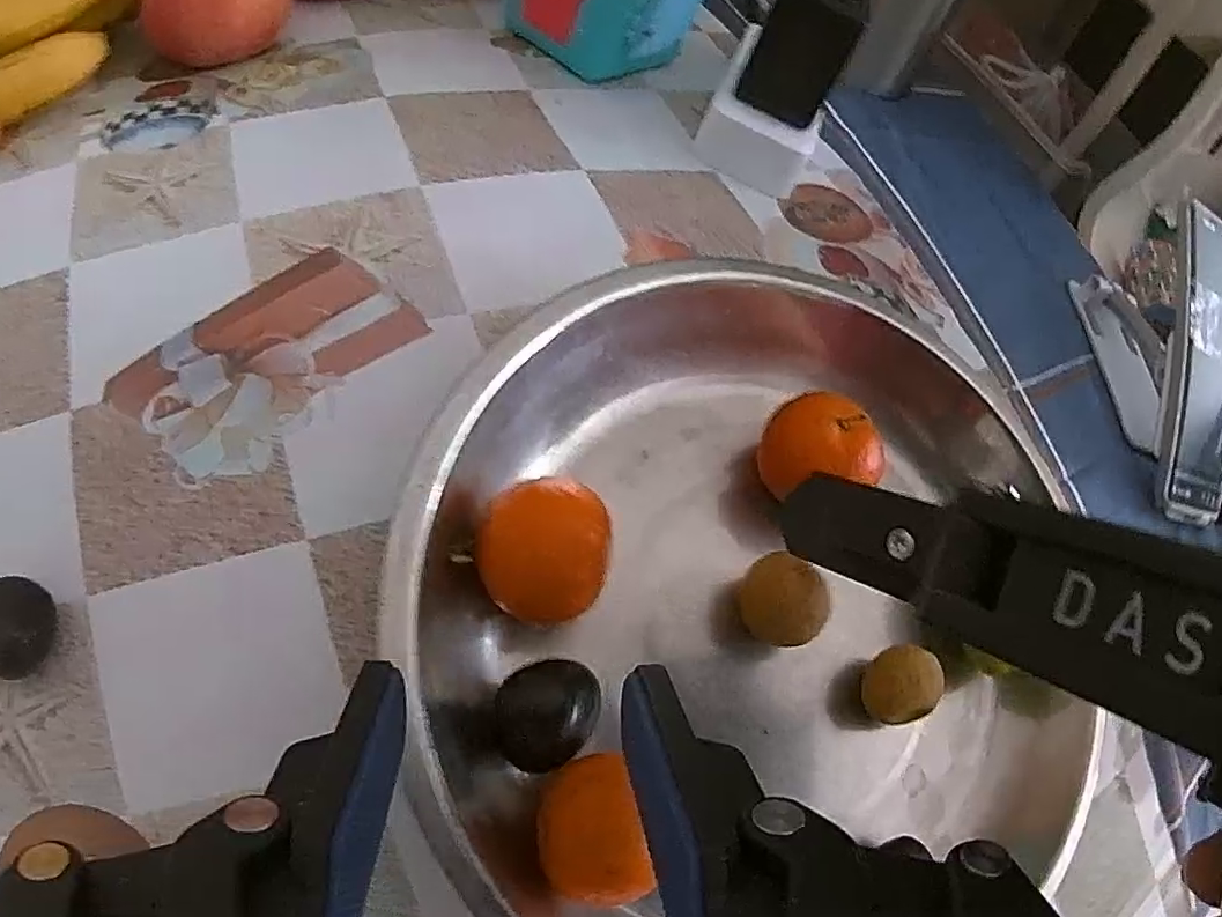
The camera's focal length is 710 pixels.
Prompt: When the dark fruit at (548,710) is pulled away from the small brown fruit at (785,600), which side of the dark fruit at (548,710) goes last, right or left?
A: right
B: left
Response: A

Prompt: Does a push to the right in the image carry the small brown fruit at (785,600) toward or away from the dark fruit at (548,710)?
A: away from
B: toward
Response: A

